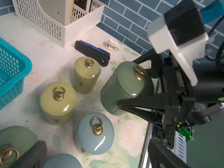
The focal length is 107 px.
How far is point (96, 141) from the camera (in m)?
0.212
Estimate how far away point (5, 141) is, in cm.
17.5
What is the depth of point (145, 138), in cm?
34.2
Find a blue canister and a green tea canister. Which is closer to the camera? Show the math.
Blue canister: at (95, 136), depth ≈ 21.5 cm
Green tea canister: at (126, 87), depth ≈ 18.0 cm
Compare the depths: 18.0 < 21.5
Closer: green tea canister
